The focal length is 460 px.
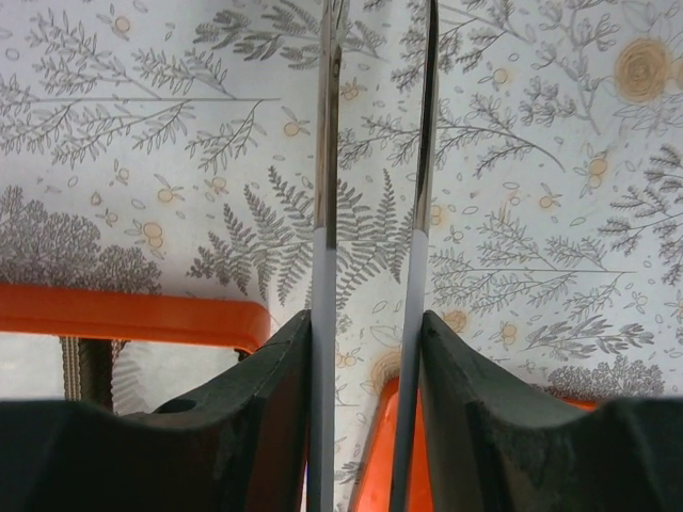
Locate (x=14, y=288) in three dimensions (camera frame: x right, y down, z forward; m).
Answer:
(-0.201, 0.020, 0.295)

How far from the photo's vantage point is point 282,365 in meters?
0.10

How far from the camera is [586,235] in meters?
0.32

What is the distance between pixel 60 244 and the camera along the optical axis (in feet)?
0.97

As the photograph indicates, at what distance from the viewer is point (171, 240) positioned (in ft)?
0.99

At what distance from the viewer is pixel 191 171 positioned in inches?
11.41

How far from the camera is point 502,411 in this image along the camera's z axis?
2.60 inches

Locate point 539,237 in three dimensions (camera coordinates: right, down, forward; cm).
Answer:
(14.0, -1.3, 31.7)

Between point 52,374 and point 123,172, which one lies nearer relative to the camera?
point 123,172

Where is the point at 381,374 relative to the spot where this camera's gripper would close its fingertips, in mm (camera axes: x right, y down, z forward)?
(22, 68, 190)

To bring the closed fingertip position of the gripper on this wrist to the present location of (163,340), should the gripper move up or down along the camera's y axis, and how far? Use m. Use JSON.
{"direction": "down", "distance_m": 0.028}

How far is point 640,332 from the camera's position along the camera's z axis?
1.132ft

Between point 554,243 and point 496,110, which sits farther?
point 554,243

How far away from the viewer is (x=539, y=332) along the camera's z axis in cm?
33.9

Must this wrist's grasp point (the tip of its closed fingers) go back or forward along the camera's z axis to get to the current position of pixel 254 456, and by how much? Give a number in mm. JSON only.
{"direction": "back", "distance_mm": 80}

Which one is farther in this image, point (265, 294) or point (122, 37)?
point (265, 294)

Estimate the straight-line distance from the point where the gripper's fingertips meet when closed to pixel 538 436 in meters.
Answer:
0.11

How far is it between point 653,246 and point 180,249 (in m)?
0.33

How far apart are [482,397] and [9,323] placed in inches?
10.67

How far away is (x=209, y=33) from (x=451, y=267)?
21.0 centimetres

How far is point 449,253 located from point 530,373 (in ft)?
0.40

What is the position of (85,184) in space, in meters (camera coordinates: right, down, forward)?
(-0.154, -0.044, 0.288)

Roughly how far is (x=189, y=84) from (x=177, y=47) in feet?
0.07

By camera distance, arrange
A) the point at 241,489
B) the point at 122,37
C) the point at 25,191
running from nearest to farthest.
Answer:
the point at 241,489
the point at 122,37
the point at 25,191

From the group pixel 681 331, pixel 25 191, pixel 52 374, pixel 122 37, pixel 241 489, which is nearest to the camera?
pixel 241 489

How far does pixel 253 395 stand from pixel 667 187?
348 millimetres

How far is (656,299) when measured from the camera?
33.8cm
